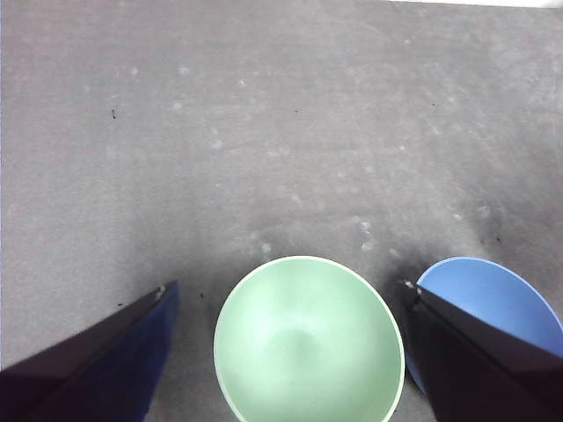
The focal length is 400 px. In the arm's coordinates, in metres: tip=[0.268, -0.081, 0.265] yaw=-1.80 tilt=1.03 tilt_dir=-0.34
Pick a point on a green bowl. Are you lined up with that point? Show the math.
Green bowl: pixel (308, 345)
Where the gripper would land if it went straight down: (241, 412)
Error right in the image ≈ 0.062 m
Error up in the image ≈ 0.071 m
Image right, in the arm's axes = (cos(yaw), sin(yaw)) = (cos(-1.80), sin(-1.80)) = (-0.227, -0.974)
Image up, in the arm's axes = (-sin(yaw), cos(yaw)) = (0.974, -0.227)
Move = error right * image right + error up * image up = 0.062 * (-0.227, -0.974) + 0.071 * (0.974, -0.227) = (0.055, -0.077) m
Goal = tip + move = (0.268, -0.081) + (0.055, -0.077) = (0.323, -0.158) m
Distance to move = sqrt(0.055^2 + (-0.077)^2) = 0.095 m
Lined up (within 0.02 m)? 0.095 >= 0.02, so no
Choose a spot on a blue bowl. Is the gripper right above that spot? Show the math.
Blue bowl: pixel (476, 285)
Where the gripper would land if it went straight down: (241, 412)
Error right in the image ≈ 0.229 m
Error up in the image ≈ 0.128 m
Image right, in the arm's axes = (cos(yaw), sin(yaw)) = (cos(-1.80), sin(-1.80)) = (-0.227, -0.974)
Image up, in the arm's axes = (-sin(yaw), cos(yaw)) = (0.974, -0.227)
Move = error right * image right + error up * image up = 0.229 * (-0.227, -0.974) + 0.128 * (0.974, -0.227) = (0.073, -0.252) m
Goal = tip + move = (0.268, -0.081) + (0.073, -0.252) = (0.341, -0.333) m
Distance to move = sqrt(0.073^2 + (-0.252)^2) = 0.262 m
Lined up (within 0.02 m)? 0.262 >= 0.02, so no
